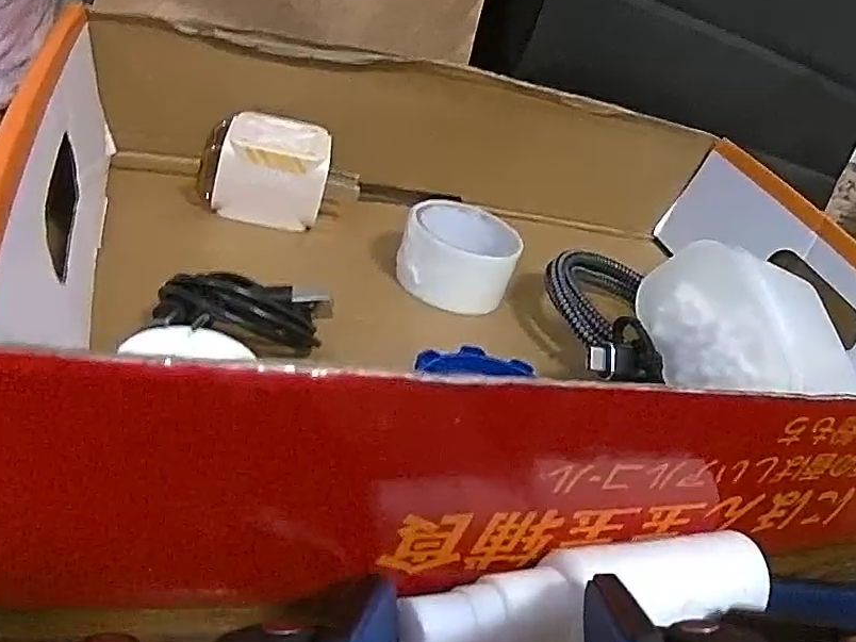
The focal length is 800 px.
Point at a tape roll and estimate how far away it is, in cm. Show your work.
Position in the image: (459, 254)
Opposite edges: (402, 239), (511, 275)
Apparent span = sqrt((511 - 402)^2 + (275 - 239)^2) = 115 px
Physical span: about 4.3 cm
Distance = focal length * physical span / apparent span = 800 * 4.3 / 115 = 29.9 cm
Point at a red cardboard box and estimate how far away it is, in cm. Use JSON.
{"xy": [104, 481], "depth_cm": 12.5}
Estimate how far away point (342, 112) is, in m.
0.325
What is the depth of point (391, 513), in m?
0.156
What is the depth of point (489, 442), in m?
0.151
